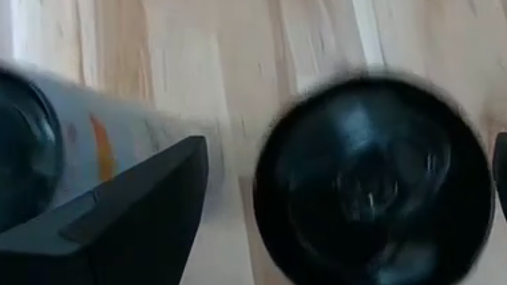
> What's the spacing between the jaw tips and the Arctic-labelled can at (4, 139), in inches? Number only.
3.4
